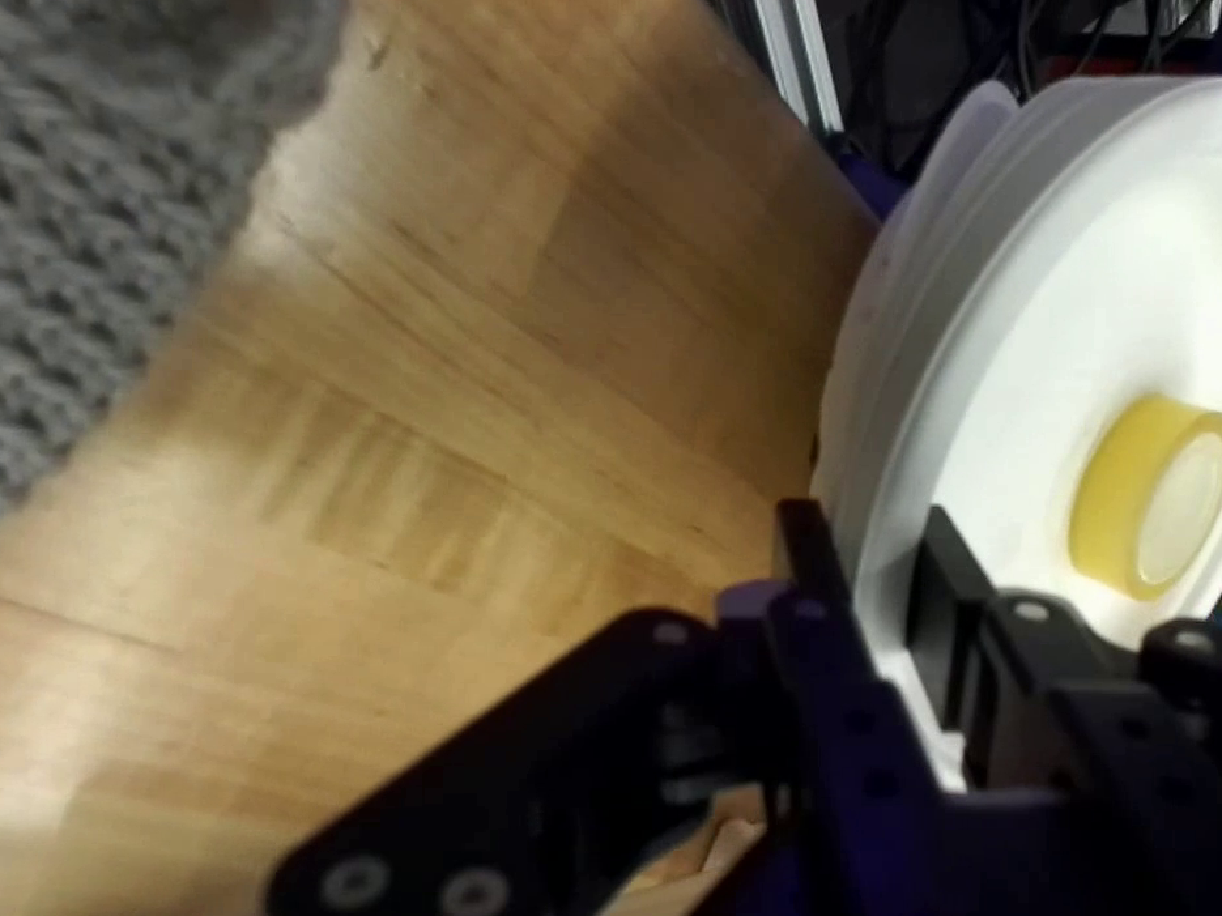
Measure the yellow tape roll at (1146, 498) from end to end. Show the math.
Physical size ≈ 4.4 cm
Endpoints: (1106, 584), (1192, 406)
Apparent size = √((1192 − 1106)² + (584 − 406)²) = 198 px
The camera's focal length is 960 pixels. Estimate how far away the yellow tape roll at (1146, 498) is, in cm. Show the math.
Depth = focal length × physical size ÷ apparent size = 960 × 4.4 ÷ 198 = 21.3 cm
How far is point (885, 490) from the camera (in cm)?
14.7
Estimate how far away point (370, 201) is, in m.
0.16
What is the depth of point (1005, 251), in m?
0.14
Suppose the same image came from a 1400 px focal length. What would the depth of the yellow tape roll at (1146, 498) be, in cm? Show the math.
Depth = focal length × physical size ÷ apparent size = 1400 × 4.4 ÷ 198 = 31.1 cm
